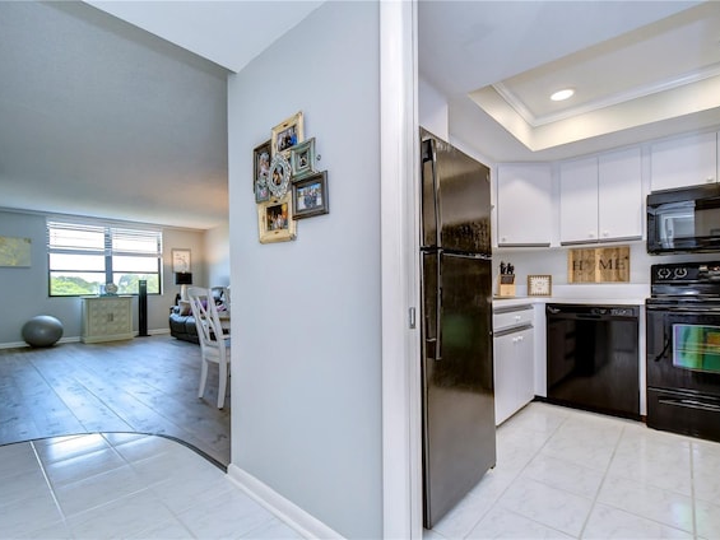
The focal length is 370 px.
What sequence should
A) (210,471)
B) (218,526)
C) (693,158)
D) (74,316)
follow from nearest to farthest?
(218,526) < (210,471) < (693,158) < (74,316)

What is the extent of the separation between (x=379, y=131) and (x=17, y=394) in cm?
439

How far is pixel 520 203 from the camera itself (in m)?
3.50

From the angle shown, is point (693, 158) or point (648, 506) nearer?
point (648, 506)

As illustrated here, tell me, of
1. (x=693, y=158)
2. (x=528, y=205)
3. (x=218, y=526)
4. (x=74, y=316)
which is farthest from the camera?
(x=74, y=316)

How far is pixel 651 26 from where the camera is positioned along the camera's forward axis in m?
2.08

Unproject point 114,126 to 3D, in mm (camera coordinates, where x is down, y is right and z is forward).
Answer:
(-1231, -2112, 3110)

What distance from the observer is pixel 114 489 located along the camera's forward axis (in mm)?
1927

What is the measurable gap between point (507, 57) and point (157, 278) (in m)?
8.02

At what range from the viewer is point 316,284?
5.20 ft

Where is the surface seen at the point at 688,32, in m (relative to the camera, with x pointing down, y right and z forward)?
(-1.34, 1.85, 2.12)

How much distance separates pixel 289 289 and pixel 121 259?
7.31 m

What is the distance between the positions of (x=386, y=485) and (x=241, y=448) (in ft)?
3.30

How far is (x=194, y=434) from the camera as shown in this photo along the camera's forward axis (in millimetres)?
2587

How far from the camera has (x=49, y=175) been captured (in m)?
4.35

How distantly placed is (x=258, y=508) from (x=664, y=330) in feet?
9.48

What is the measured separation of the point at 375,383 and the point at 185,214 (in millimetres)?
6530

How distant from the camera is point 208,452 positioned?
233 cm

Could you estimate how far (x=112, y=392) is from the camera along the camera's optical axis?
352 centimetres

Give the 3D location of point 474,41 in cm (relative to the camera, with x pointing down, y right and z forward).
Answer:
(-113, 57, 183)

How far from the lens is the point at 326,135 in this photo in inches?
60.8

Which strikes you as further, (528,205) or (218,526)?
(528,205)

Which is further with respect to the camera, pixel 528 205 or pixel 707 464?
pixel 528 205
